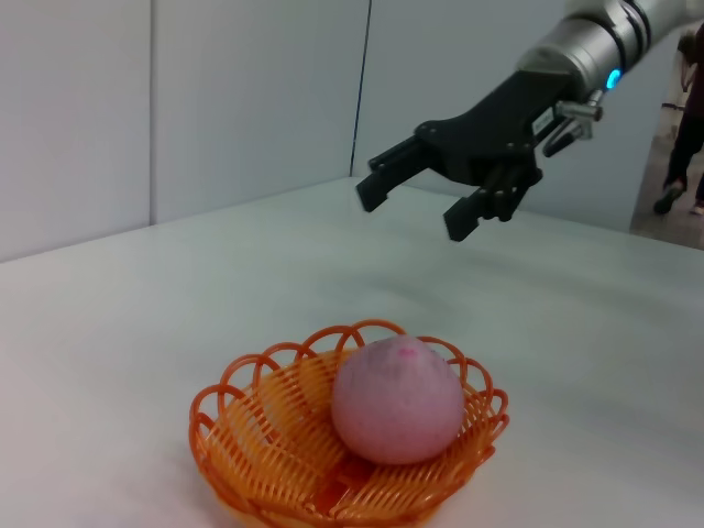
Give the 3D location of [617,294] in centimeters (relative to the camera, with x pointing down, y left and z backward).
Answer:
(2.3, -23.2, -57.5)

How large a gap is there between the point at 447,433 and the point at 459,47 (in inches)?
23.36

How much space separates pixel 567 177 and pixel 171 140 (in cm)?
45.1

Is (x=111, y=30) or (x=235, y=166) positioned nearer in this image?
(x=111, y=30)

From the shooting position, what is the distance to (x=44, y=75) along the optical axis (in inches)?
18.88

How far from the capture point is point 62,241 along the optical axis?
1.760 ft

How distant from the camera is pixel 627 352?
0.465 metres

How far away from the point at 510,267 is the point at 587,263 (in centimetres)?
8.9

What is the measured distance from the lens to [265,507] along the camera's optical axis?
0.776ft

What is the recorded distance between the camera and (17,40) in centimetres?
45.5

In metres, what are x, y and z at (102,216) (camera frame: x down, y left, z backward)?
(-0.042, 0.202, -0.563)

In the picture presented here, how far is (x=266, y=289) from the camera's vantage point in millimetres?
500

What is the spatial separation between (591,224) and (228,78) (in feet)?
1.465

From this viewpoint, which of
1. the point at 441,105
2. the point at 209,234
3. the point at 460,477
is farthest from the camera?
the point at 441,105

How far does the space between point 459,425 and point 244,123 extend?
1.500 feet

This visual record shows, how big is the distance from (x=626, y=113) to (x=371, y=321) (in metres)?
0.492

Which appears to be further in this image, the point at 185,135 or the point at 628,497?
the point at 185,135

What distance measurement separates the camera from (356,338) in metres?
0.374

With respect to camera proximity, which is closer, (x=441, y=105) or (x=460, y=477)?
(x=460, y=477)

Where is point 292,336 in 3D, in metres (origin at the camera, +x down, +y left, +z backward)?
(0.045, 0.034, -0.433)

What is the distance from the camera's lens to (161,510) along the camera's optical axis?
0.275 m

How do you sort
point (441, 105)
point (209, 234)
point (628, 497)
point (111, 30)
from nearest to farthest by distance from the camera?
point (628, 497)
point (111, 30)
point (209, 234)
point (441, 105)

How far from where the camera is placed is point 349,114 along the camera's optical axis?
0.841 metres
